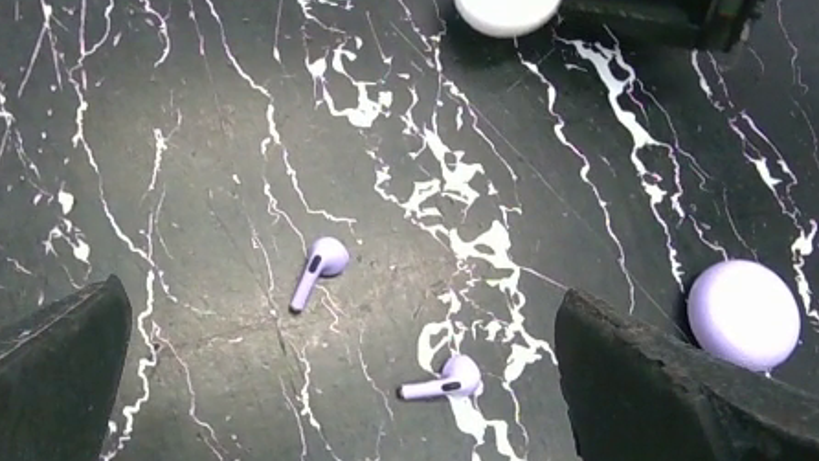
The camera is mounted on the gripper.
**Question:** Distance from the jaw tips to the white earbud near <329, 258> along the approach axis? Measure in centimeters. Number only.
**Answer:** 9.2

